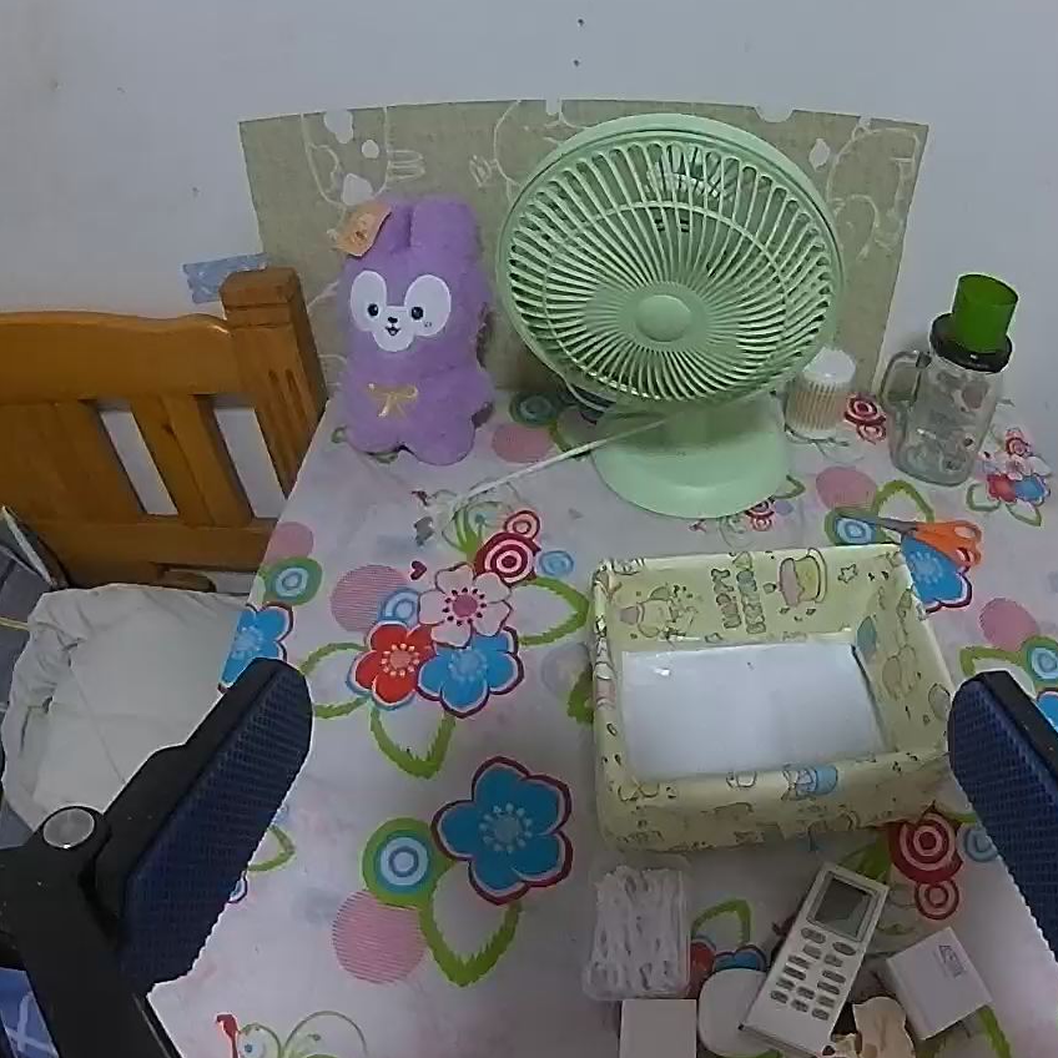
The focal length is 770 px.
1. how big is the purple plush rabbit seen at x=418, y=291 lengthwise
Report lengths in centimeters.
around 22.1 cm
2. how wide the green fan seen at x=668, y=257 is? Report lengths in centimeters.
around 21.3 cm
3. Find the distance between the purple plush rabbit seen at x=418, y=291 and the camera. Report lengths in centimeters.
around 60.4 cm
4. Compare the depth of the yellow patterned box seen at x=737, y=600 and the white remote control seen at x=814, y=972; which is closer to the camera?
the white remote control
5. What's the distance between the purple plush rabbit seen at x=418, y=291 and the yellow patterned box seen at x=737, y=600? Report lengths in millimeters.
around 353 mm
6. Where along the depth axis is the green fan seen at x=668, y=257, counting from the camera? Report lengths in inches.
around 16.8 in
